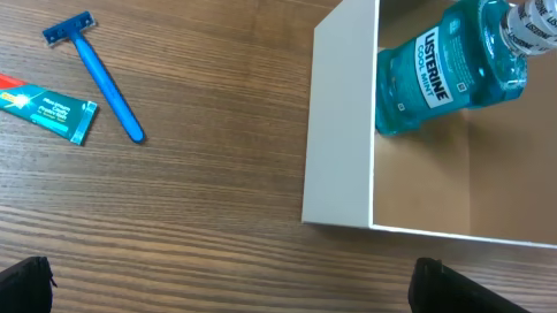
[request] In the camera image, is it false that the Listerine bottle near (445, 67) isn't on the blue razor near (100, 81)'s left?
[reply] no
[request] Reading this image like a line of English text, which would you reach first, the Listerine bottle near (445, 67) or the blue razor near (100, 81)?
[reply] the blue razor
